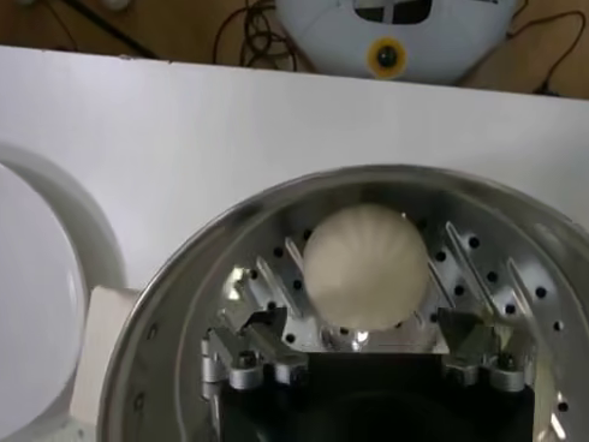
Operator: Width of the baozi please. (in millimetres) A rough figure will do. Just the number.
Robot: 74
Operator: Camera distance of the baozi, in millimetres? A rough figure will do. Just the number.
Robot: 215
